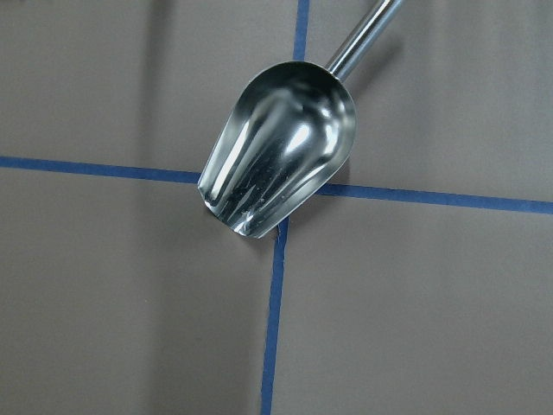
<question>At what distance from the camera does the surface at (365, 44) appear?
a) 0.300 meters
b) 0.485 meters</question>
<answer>a) 0.300 meters</answer>
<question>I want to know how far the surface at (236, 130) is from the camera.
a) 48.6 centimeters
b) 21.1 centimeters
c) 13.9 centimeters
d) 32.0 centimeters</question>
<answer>d) 32.0 centimeters</answer>
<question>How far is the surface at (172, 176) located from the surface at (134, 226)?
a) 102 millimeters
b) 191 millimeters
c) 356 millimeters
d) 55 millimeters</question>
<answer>d) 55 millimeters</answer>
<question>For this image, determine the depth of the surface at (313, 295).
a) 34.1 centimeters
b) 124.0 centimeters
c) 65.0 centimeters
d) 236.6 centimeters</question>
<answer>a) 34.1 centimeters</answer>
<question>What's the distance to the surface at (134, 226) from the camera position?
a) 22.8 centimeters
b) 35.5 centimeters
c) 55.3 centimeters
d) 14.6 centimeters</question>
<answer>b) 35.5 centimeters</answer>
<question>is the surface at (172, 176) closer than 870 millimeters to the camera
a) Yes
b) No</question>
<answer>a) Yes</answer>
